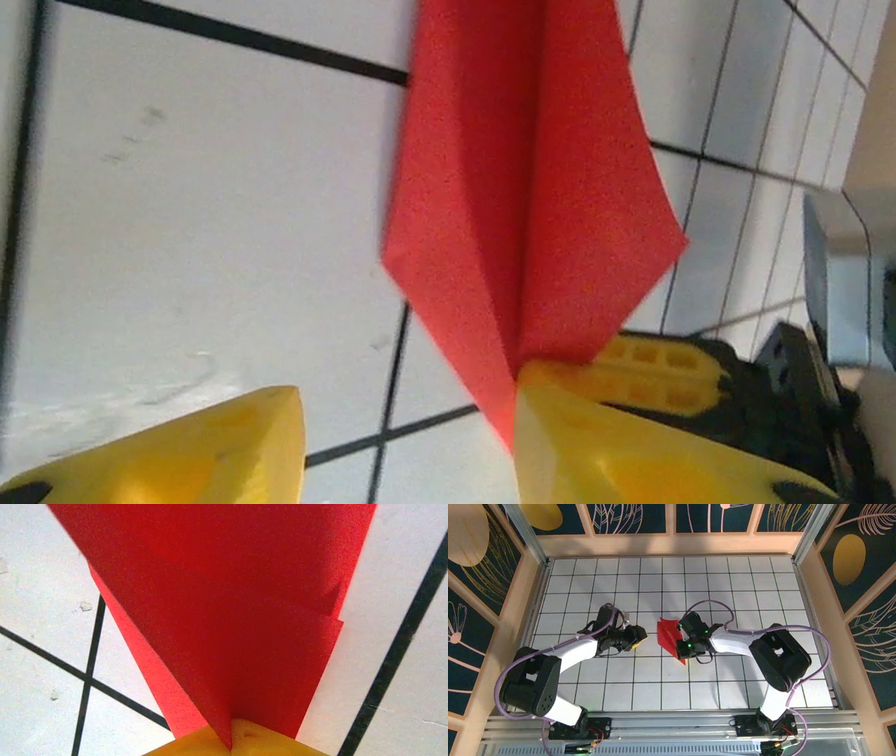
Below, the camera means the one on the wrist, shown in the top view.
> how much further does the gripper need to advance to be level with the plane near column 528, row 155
11.2 centimetres
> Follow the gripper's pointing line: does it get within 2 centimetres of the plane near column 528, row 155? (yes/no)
No
